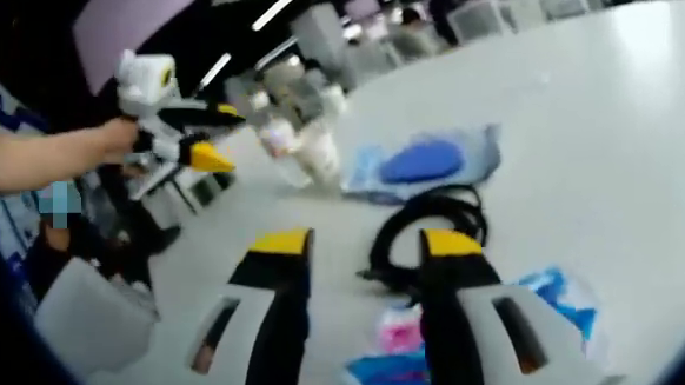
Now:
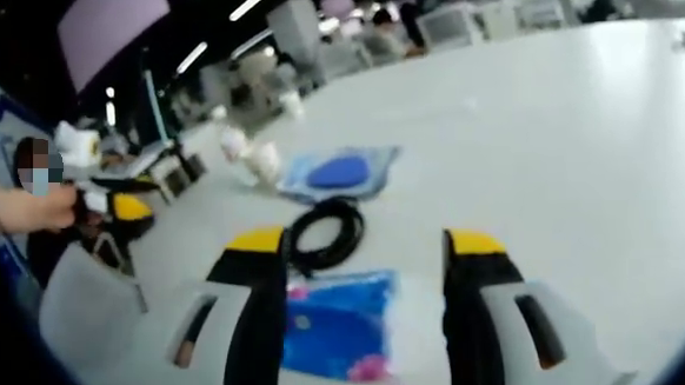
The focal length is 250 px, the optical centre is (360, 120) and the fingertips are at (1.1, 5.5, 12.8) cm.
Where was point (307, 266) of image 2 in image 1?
[405, 281]
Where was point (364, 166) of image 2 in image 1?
[455, 150]
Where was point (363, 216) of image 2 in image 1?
[479, 209]
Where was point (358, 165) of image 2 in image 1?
[446, 150]
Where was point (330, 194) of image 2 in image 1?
[419, 188]
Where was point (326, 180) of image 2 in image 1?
[408, 172]
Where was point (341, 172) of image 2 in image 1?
[426, 160]
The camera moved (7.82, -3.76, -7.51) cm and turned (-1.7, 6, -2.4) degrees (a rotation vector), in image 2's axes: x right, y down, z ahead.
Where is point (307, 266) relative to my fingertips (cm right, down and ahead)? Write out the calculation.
Same point in image 1: (405, 281)
Lens distortion: too large to triangulate
Depth by eye ≈ 23.2 cm
Right of the camera ≈ -5.7 cm
Down from the camera ≈ 15.7 cm
Offset = (right, down, depth) - fingertips = (-5.7, 15.7, 23.2) - (1.1, 5.5, 12.8) = (-6.8, 10.2, 10.4) cm
If I closed now, would that point be between the fingertips? no
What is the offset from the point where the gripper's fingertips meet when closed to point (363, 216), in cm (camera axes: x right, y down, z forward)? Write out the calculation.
Same point in image 1: (479, 209)
Lens distortion: too large to triangulate
Depth by eye ≈ 28.4 cm
Right of the camera ≈ 0.3 cm
Down from the camera ≈ 11.4 cm
Offset = (right, down, depth) - fingertips = (0.3, 11.4, 28.4) - (1.1, 5.5, 12.8) = (-0.8, 5.9, 15.6) cm
If I closed now, would that point be between the fingertips? no
